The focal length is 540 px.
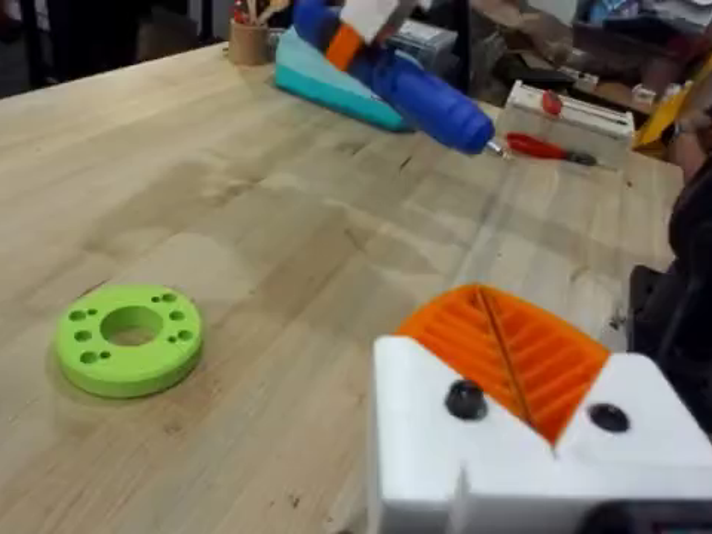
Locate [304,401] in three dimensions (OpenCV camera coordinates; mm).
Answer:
(-33, 86, 343)

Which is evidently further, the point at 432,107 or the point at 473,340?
the point at 432,107

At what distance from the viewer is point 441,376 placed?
11.9cm

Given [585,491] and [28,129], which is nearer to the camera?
[585,491]

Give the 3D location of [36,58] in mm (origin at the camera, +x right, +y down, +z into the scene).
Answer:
(-1242, -809, 2088)

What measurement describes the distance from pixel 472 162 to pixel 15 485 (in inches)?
22.81

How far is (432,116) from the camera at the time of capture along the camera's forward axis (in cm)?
40.8

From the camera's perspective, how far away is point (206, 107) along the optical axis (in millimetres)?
680

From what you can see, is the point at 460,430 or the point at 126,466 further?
the point at 126,466

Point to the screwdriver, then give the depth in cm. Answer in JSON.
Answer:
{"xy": [407, 89], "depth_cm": 41.7}

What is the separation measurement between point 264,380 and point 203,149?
33.3 centimetres

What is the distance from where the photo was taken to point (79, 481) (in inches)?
10.86

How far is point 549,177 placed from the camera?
0.692 meters

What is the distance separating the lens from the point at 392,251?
49.6 centimetres

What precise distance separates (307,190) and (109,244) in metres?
0.203

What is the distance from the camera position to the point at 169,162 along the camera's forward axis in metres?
0.554

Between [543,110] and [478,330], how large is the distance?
69.2 centimetres

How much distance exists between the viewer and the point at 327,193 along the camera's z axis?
56.1cm
